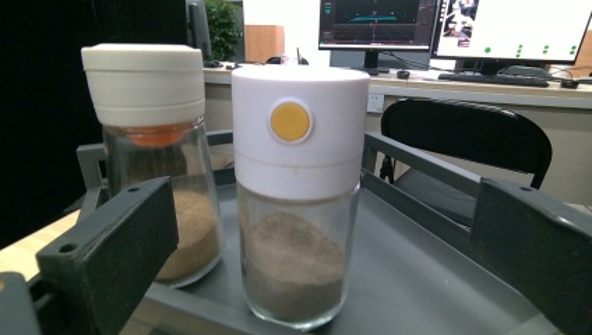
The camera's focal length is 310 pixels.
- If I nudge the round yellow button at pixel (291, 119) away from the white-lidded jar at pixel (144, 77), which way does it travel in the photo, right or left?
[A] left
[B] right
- [B] right
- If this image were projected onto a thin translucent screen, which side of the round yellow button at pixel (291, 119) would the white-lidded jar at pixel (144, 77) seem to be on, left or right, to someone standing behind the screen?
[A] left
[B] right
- [B] right
